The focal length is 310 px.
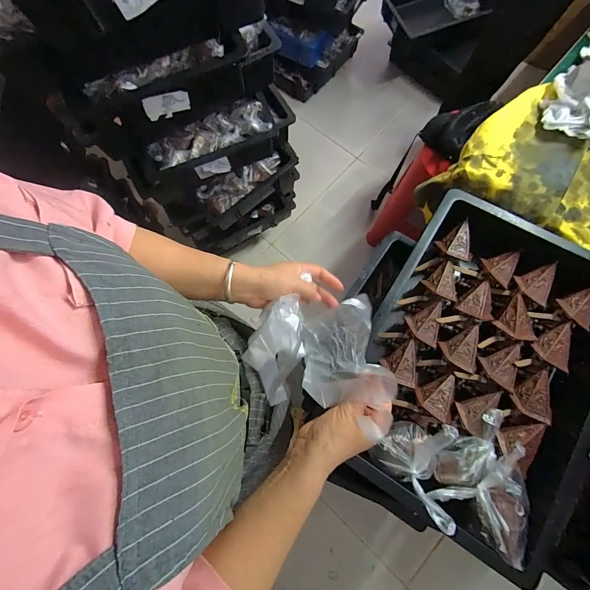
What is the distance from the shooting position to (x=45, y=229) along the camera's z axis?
0.201m

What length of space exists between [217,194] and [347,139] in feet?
2.914

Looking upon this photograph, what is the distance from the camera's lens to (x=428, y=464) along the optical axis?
40.5 centimetres

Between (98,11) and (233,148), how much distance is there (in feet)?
1.076

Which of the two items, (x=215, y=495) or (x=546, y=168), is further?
(x=546, y=168)

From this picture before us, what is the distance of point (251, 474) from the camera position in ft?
1.384

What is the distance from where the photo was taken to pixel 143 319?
21.4 centimetres

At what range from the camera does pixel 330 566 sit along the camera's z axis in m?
1.042

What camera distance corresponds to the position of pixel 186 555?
6.96 inches

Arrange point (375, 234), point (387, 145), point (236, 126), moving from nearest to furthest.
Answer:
point (236, 126), point (375, 234), point (387, 145)

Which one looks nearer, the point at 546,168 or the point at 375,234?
the point at 546,168

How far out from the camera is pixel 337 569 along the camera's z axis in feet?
3.389

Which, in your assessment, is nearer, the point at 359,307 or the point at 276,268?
the point at 359,307

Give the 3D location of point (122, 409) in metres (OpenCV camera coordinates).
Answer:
(-0.102, 0.068, 0.182)

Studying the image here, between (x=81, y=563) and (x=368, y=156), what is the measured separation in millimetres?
1556

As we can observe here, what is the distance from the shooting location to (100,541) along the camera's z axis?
15.3 cm

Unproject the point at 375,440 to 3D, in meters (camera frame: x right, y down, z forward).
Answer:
(0.082, 0.150, 0.317)

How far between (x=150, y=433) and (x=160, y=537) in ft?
0.176

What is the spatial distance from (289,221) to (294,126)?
445 mm

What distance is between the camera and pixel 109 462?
0.172m

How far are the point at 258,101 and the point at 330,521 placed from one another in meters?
1.330

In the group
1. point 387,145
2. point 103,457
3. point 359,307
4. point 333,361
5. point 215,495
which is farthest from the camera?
point 387,145

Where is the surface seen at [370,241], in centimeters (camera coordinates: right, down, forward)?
(32.7, -22.9, 132.7)
